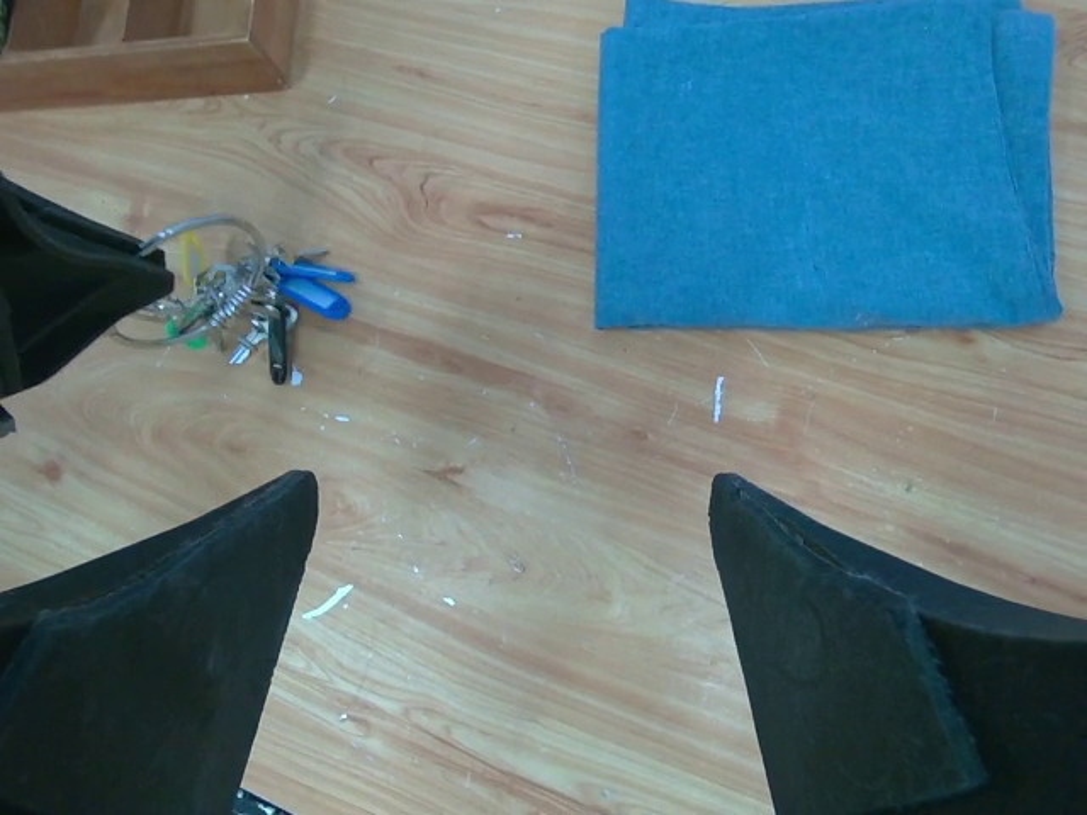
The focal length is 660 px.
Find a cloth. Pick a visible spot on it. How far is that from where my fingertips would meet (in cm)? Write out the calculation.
Where the fingertips would meet: at (509, 490), depth ≈ 14.9 cm
Cloth: at (816, 162), depth ≈ 36.9 cm
Ahead = object depth − fingertip depth = 36.9 − 14.9 = 22.0 cm
Right of the fingertips ≈ 16.2 cm
Down from the fingertips ≈ -15.5 cm
Distance = √(ahead² + right² + down²) = √(22.0² + 16.2² + (-15.5)²) = 31.4 cm
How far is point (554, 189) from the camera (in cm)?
40.6
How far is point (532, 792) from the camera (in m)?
0.342
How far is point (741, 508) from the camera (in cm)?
12.8
